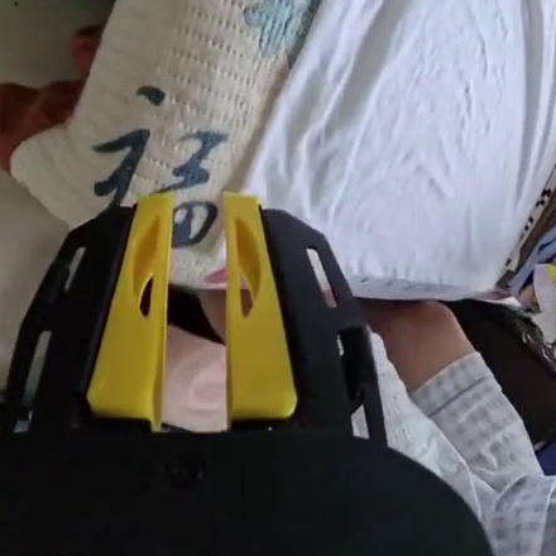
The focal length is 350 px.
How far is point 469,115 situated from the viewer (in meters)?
0.294

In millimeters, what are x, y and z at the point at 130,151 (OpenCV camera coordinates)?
(-91, -78, 198)

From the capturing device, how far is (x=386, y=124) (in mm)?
250

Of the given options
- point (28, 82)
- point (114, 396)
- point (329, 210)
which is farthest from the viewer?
point (28, 82)

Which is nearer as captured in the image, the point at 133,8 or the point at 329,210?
the point at 133,8

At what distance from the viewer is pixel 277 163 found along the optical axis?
22.9cm

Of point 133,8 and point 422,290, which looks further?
point 422,290

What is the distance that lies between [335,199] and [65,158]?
20.8cm

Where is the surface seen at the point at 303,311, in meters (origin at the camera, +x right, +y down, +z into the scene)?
(0.006, 0.008, 0.086)

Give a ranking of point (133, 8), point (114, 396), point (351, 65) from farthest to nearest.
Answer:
point (351, 65) → point (133, 8) → point (114, 396)

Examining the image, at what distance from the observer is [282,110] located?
210 mm

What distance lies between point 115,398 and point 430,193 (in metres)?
0.333

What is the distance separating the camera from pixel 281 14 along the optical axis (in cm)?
17.3

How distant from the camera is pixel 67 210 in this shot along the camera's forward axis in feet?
0.749

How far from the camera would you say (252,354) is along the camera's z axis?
7.7 cm

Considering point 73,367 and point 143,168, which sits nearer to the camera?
point 73,367

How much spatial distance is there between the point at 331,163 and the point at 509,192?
329 millimetres

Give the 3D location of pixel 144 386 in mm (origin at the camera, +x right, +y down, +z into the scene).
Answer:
(-25, 22, 67)

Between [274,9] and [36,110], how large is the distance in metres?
0.235

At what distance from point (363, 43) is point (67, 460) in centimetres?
26.2

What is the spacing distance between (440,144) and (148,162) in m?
0.253

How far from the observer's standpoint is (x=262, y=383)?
0.073m

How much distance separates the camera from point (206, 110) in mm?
193
